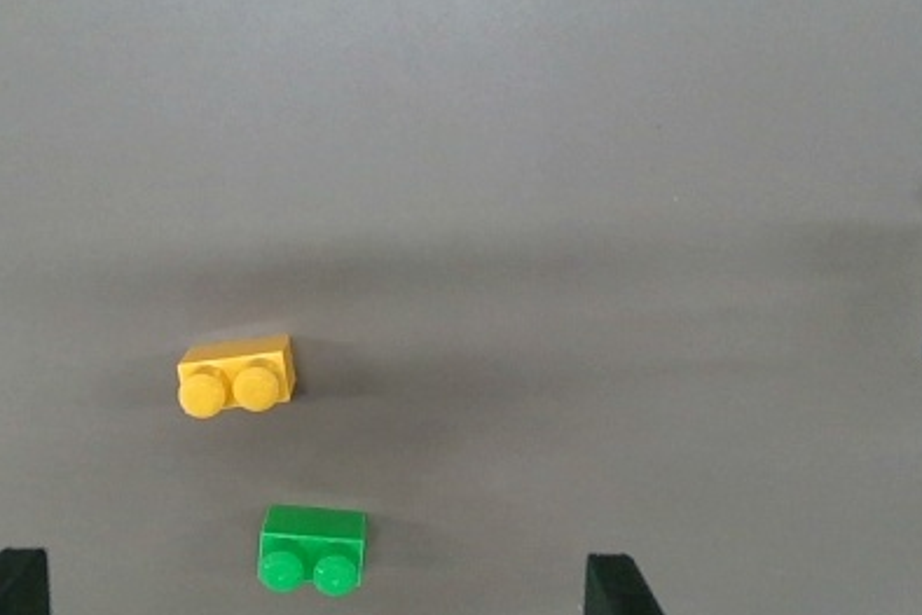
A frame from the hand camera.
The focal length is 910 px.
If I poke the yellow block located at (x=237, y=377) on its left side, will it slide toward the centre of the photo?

yes

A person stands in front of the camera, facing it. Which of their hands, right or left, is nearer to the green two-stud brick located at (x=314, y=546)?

right

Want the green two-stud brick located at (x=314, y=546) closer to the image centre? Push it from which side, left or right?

left

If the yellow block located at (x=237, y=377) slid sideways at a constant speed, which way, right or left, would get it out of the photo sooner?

left

